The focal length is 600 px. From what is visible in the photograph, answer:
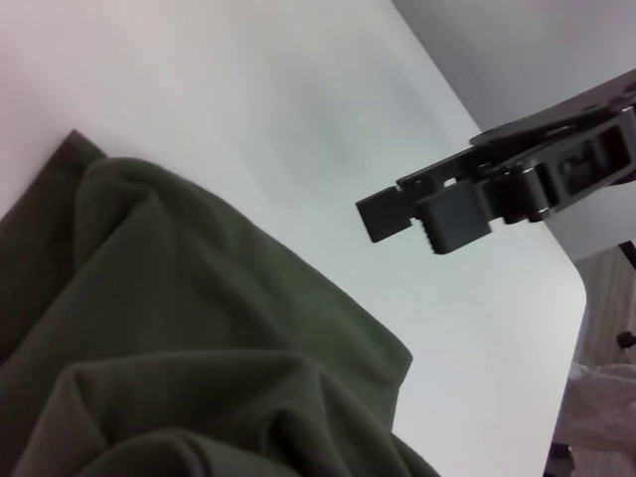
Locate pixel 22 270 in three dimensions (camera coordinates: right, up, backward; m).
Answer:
(-0.119, -0.012, -0.251)

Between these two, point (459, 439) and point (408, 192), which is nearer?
point (408, 192)

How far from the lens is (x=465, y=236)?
7.58 inches

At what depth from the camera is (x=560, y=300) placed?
1.814 feet

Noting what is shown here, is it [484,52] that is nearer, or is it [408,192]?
[408,192]

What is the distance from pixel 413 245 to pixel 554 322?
177 millimetres

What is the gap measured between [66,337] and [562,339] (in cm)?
42.4

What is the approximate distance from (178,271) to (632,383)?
45.69 inches

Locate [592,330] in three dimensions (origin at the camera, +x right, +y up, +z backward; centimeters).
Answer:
(99.1, -31.2, -215.9)

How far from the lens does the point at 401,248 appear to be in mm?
428

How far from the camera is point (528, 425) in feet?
1.457

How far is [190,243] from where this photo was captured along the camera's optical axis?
11.89 inches

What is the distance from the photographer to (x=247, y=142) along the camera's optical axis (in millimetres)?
368

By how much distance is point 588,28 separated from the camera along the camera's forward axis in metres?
0.512

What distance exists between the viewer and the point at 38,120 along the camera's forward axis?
283 millimetres

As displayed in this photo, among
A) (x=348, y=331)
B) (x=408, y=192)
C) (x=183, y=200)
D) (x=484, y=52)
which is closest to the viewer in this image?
(x=408, y=192)

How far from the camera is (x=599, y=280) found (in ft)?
7.673

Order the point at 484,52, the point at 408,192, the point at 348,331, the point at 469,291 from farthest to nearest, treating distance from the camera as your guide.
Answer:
the point at 484,52 → the point at 469,291 → the point at 348,331 → the point at 408,192

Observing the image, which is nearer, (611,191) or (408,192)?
(408,192)

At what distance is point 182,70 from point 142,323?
15.9 cm

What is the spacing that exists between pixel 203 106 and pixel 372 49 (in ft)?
0.672

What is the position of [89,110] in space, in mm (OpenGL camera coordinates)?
(-110, 65, -303)

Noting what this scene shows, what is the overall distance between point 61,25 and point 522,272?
401 millimetres
